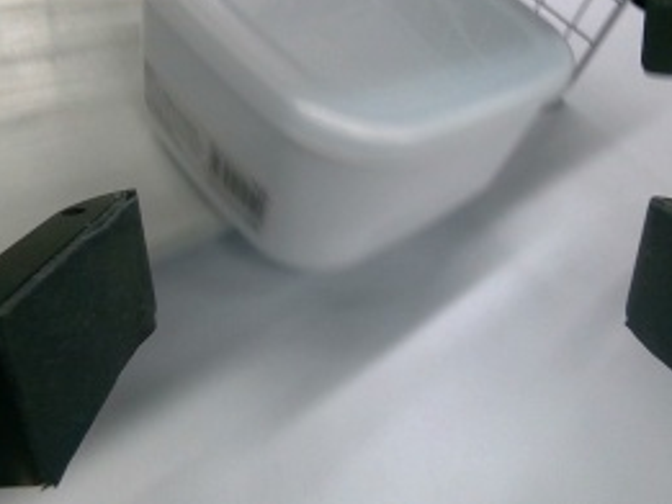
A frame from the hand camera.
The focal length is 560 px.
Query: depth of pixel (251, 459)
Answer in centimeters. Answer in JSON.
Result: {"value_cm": 15.5}
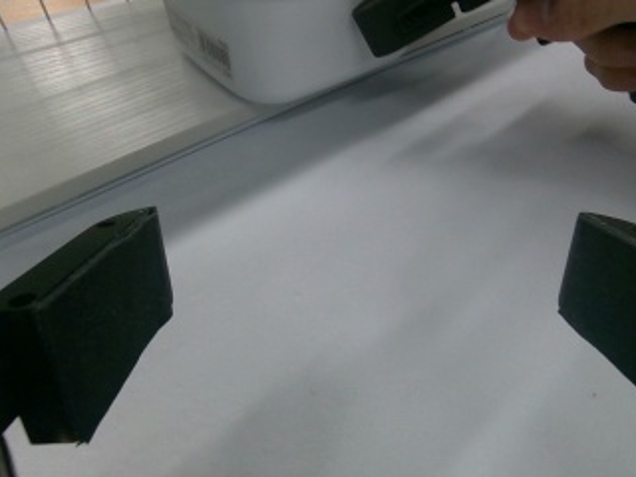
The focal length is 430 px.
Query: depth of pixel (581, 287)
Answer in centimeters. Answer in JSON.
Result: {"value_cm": 8.8}
